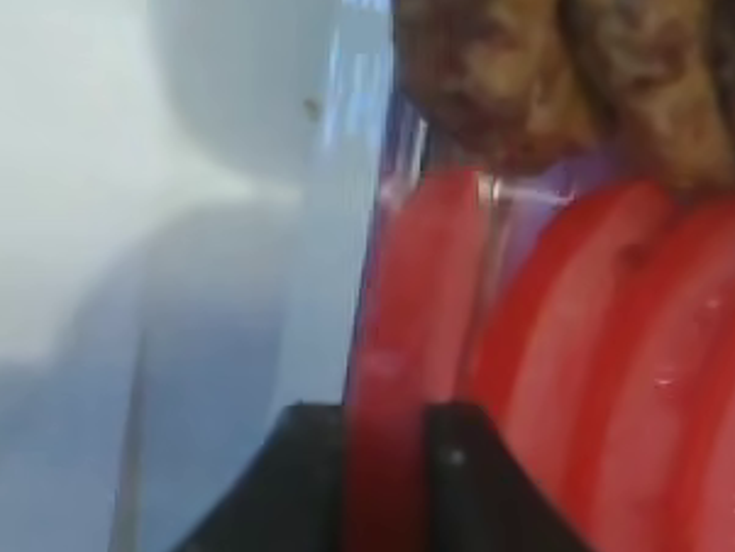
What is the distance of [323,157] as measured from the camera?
0.205 metres

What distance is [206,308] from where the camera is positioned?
0.679ft

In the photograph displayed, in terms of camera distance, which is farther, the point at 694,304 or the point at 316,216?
the point at 316,216

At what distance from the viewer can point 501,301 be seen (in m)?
0.173

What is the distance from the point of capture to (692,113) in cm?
16.8

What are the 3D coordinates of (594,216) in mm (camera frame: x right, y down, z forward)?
(34, -9, 179)

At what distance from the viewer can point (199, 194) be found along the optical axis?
20.3cm

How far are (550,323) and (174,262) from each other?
0.068m

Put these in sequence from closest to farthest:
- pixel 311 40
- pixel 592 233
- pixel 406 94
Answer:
pixel 406 94 < pixel 592 233 < pixel 311 40

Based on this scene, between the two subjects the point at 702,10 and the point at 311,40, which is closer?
the point at 702,10

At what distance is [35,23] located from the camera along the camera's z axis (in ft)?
0.636

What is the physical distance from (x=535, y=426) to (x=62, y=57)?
9.7 centimetres

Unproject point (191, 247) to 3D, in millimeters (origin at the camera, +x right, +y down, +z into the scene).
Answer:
(-30, -5, 205)

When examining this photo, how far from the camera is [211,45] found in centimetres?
19.9

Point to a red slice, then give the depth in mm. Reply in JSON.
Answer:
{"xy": [377, 536], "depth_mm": 111}

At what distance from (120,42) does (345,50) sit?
3.7 cm

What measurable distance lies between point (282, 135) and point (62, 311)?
0.156 feet

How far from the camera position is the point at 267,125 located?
0.203 m
